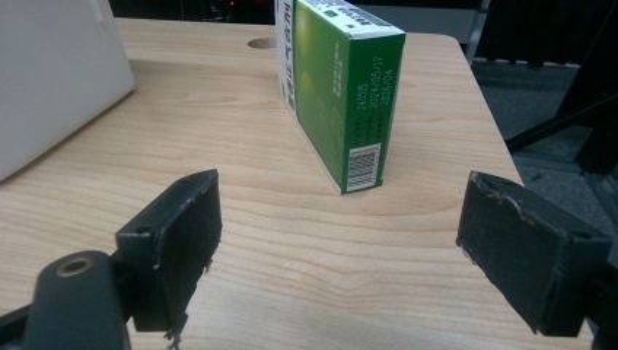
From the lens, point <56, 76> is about 0.212 metres away.
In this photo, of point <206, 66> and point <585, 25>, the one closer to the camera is point <206, 66>.
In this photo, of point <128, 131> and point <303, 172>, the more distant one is point <128, 131>.
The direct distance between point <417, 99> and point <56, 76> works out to 0.281 metres.
